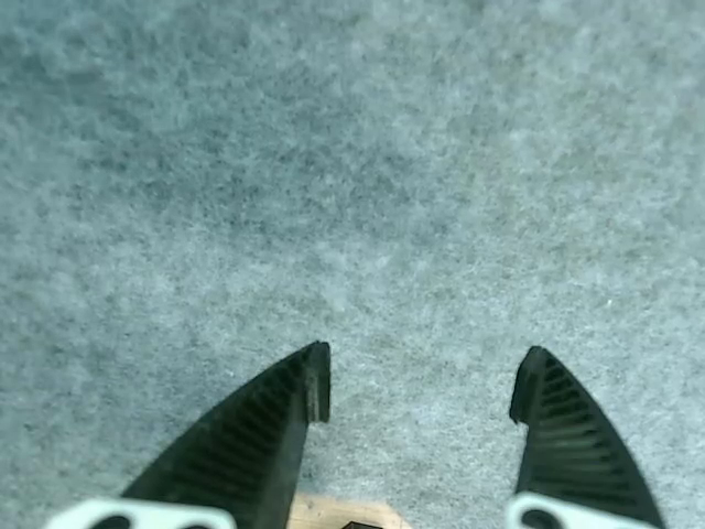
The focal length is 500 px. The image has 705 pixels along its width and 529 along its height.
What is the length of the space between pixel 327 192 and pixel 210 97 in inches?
1.56

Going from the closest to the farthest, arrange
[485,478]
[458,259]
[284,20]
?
[284,20], [458,259], [485,478]

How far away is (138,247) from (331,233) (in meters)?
0.057

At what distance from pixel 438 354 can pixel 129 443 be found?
10.8cm

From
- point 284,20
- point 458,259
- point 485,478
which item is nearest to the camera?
point 284,20

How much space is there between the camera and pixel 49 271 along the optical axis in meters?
0.148

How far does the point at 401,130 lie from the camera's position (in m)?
0.135

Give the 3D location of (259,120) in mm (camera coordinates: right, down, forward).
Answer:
(-29, -39, 134)

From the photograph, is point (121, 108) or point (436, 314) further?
point (436, 314)

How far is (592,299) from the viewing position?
153 millimetres

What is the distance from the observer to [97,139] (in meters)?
0.136

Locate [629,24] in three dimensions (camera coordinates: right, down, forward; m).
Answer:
(0.067, -0.061, 0.125)

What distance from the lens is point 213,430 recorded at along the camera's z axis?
89 millimetres

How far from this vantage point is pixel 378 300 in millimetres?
152

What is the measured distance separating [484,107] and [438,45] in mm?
20

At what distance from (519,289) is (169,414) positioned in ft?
0.394

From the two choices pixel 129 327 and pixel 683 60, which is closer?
pixel 683 60

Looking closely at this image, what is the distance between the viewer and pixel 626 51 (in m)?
0.127

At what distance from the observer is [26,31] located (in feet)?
0.416

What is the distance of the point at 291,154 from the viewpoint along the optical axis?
13.8cm

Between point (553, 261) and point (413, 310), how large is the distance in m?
0.044

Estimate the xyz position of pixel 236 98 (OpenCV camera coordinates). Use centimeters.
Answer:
(-3.4, -4.4, 13.3)

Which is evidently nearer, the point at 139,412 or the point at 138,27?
the point at 138,27
